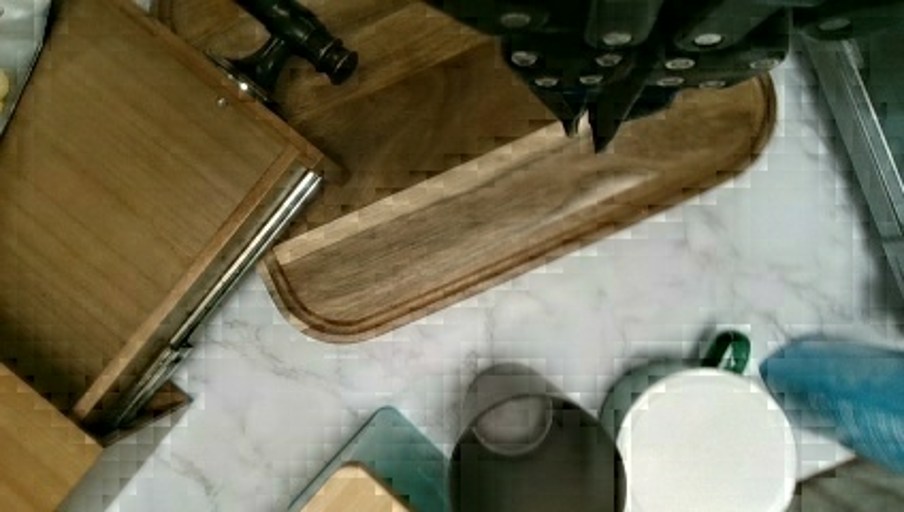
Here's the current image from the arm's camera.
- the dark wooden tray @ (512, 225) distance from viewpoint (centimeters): 48.3
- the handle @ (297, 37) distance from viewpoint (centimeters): 40.8
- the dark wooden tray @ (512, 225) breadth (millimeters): 91
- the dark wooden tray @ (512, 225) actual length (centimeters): 39.7
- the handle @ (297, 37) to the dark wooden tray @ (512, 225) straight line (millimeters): 195
